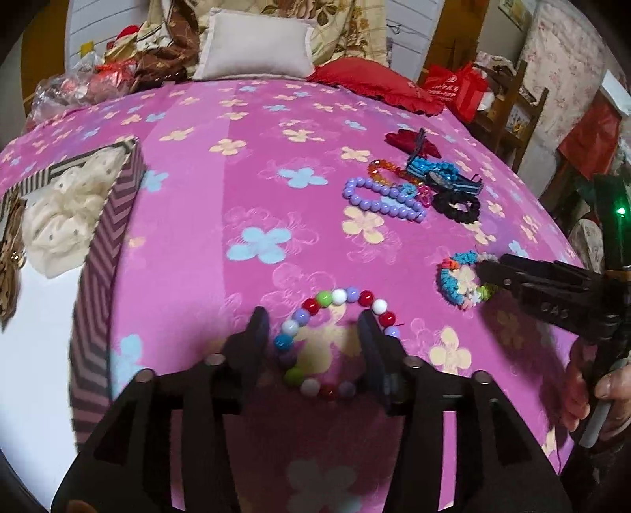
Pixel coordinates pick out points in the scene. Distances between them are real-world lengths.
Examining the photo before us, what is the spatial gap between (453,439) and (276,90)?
1.919ft

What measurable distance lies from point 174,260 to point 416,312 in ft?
0.533

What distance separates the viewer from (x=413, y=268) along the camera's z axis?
0.173 metres

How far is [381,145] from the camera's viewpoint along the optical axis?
1.014 feet

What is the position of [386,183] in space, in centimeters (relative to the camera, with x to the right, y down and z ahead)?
(7.6, -7.6, 23.2)

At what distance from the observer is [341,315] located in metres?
0.139

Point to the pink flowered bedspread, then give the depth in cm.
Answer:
(256, 178), 20.6 cm

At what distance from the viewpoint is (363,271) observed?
16.3 cm

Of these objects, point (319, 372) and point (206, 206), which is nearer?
point (319, 372)

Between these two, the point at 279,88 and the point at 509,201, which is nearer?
the point at 509,201

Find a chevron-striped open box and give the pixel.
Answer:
(107, 237)

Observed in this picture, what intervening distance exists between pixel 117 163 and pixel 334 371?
0.210m

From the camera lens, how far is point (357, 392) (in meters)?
0.112

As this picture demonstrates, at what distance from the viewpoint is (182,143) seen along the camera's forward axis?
0.231 m

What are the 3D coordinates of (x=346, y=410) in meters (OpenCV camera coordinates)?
(0.018, 0.077, 0.105)

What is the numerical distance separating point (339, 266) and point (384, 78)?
651 millimetres

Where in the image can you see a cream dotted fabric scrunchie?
[67,213]

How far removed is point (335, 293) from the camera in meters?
0.143

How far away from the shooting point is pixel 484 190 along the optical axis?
0.314 m

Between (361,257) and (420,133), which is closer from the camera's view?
(361,257)
